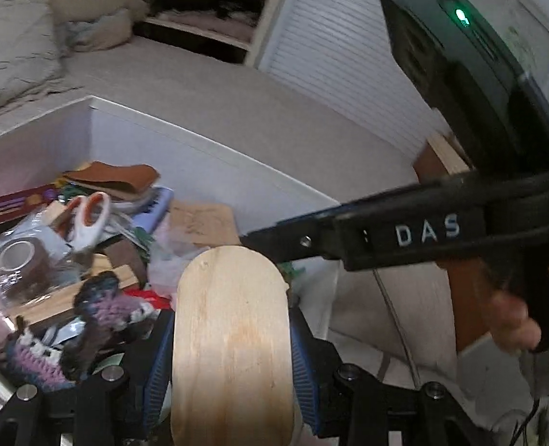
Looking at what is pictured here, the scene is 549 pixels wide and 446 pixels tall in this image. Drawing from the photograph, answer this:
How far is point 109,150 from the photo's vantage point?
30.7cm

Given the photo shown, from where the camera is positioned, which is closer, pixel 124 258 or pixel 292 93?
pixel 124 258

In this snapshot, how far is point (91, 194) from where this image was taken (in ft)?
0.818

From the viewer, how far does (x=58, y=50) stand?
47.5 centimetres

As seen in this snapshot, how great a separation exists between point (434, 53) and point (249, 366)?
0.130 metres

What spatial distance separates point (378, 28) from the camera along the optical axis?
762mm

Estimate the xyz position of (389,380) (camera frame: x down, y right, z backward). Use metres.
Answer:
(0.160, 0.127, -0.263)

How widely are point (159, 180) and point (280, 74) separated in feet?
2.648

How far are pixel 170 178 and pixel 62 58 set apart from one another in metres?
0.710

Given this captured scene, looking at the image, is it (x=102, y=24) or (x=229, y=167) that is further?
(x=102, y=24)

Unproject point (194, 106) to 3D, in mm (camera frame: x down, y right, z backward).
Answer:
(-260, -167, -601)

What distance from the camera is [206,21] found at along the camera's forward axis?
939 millimetres

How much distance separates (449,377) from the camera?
1.018 feet

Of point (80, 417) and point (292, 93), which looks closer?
point (80, 417)

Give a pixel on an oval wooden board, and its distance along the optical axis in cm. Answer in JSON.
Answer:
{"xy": [231, 358], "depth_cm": 9.1}

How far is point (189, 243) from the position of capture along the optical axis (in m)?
0.216

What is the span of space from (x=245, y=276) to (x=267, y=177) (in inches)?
6.97

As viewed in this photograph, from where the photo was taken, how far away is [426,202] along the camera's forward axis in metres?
0.077
